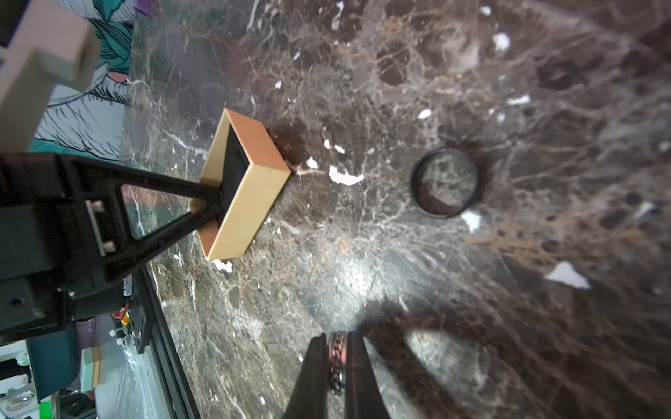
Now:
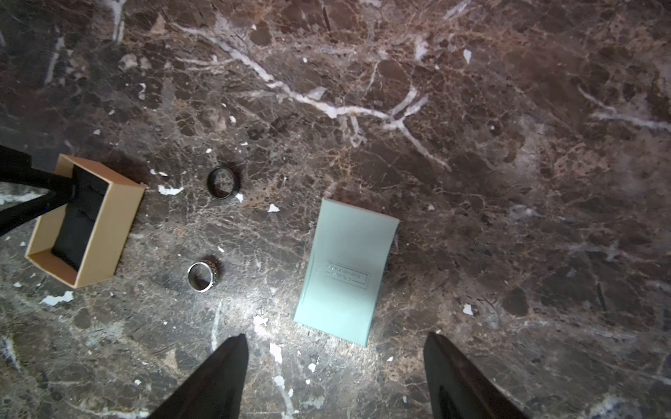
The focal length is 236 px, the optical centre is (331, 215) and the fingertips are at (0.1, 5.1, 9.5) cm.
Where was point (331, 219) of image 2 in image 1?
out of view
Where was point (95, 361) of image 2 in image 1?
[235, 346]
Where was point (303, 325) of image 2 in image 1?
out of view
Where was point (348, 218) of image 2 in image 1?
out of view
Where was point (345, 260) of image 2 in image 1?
out of view
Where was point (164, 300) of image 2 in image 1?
[305, 329]
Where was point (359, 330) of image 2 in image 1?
out of view
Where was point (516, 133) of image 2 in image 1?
out of view
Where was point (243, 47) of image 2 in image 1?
out of view
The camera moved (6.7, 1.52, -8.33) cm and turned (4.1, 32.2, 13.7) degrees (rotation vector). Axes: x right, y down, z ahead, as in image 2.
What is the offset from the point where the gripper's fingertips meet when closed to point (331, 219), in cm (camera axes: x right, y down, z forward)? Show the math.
In image 1: out of view, so can't triangulate
Depth by eye ≈ 15.2 cm
Right of the camera = (x - centre x) · depth / focal length = (331 - 331) · 15.2 / 236 = 0.0 cm
Down from the camera = (y - centre y) · depth / focal length = (219 - 215) · 15.2 / 236 = 0.3 cm
Offset = (right, down, depth) - fingertips = (0.0, 0.3, 15.2) - (0.1, 5.1, 9.5) = (-0.1, -4.8, 5.7) cm
Between the fingers? no
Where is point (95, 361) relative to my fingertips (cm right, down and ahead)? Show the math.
In image 1: (235, 346)
Lens distortion: small
With the camera's turn undone = (235, 346) rotated by (-4.1, -32.2, -13.7) degrees = (61, 499)
Parallax in y = 499 - 361 = 138 px
Pixels from centre = 499 - 215 = 284 px
Depth = (focal length · move down - pixels from centre · move ahead) / parallax = (236 · 1.52 - 284 · (-8.33)) / 138 = (358.72 - (-2365.72)) / 138 = 2724.44 / 138 = 19.7 cm
Right of the camera ≈ -19.9 cm
Down from the camera ≈ 11.4 cm
Offset = (right, down, depth) - fingertips = (-19.9, 11.4, 19.7) - (0.1, 5.1, 9.5) = (-20.0, 6.3, 10.2) cm
Between the fingers? no
